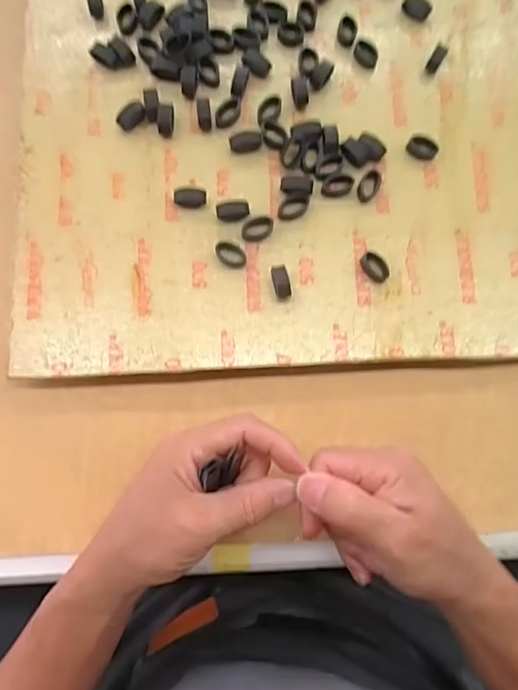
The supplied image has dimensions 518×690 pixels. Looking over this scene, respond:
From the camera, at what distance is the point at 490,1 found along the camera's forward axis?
0.381 m

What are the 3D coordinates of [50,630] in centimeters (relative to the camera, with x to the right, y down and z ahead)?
(-11.3, 15.5, 27.0)

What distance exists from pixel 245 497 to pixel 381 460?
76 mm

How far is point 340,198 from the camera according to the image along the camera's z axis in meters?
0.349

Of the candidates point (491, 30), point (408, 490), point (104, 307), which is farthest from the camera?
point (491, 30)

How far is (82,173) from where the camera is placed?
347mm

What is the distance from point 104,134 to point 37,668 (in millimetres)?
334

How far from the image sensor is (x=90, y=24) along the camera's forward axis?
36.5cm

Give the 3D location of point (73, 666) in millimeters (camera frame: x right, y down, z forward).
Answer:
(-103, 179, 278)

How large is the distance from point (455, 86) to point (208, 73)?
180 mm

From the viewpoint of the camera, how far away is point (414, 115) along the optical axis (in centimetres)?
36.2

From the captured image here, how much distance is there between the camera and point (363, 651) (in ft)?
1.198

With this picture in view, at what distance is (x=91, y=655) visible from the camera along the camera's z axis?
0.283m

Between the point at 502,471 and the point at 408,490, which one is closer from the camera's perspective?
the point at 408,490

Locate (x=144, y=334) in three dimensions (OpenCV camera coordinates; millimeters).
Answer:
(-75, -7, 327)

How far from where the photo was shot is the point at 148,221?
341 mm

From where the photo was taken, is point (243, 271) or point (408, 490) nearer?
point (408, 490)

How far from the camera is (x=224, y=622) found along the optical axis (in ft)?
1.345

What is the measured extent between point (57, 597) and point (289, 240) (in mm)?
257

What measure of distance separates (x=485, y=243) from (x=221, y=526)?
25.9 centimetres

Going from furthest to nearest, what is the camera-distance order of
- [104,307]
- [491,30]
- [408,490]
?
[491,30]
[104,307]
[408,490]

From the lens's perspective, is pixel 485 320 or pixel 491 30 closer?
pixel 485 320

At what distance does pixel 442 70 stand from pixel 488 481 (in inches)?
11.73
